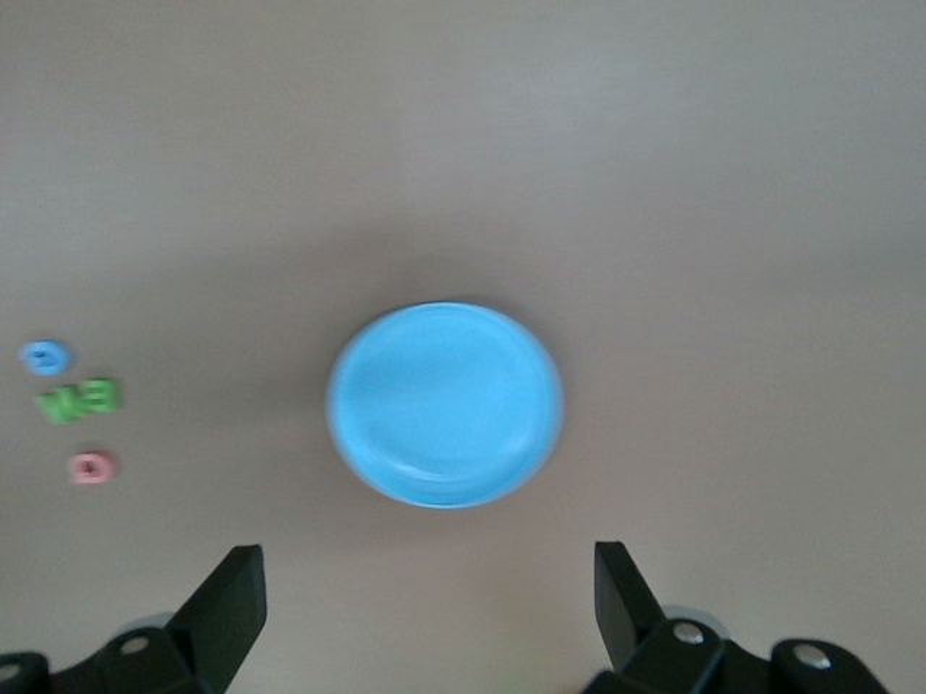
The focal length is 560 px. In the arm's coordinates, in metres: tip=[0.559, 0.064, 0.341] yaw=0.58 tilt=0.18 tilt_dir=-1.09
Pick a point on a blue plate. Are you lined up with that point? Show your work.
Blue plate: pixel (444, 396)
Going straight down, the gripper lands at: (455, 308)
Offset right in the picture ≈ -0.012 m
Offset up in the picture ≈ -0.088 m
Picture right, in the arm's axes = (cos(yaw), sin(yaw)) = (cos(0.58), sin(0.58)) = (0.836, 0.548)
Picture up, in the arm's axes = (-sin(yaw), cos(yaw)) = (-0.548, 0.836)
Move = offset right × picture right + offset up × picture up = -0.012 × (0.836, 0.548) + (-0.088) × (-0.548, 0.836) = (0.038, -0.080) m
New position = tip + move = (0.559, 0.064) + (0.038, -0.080) = (0.597, -0.016) m
Length of the move = √(0.038² + (-0.080)²) = 0.089 m
Lined up (within 0.02 m)? 0.089 ≥ 0.02, so no
